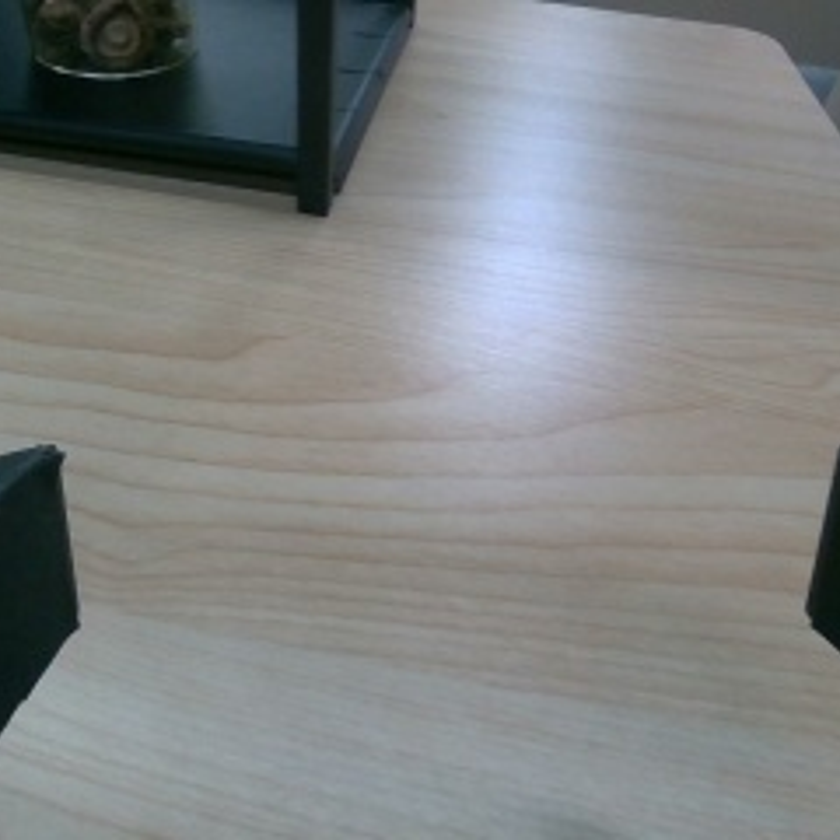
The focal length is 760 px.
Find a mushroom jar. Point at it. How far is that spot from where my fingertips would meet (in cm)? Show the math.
Where the fingertips would meet: pixel (436, 463), depth ~ 11.2 cm
Mushroom jar: pixel (103, 40), depth ~ 28.0 cm
Ahead = object depth - fingertip depth = 28.0 - 11.2 = 16.8 cm
Right of the fingertips ~ -11.0 cm
Down from the fingertips ~ -14.7 cm
Straight-line distance = sqrt(ahead**2 + right**2 + down**2) = sqrt(16.8**2 + (-11.0)**2 + (-14.7)**2) = 24.9 cm
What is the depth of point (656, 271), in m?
0.235
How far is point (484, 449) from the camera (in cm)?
17.5
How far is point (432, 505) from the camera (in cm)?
16.2
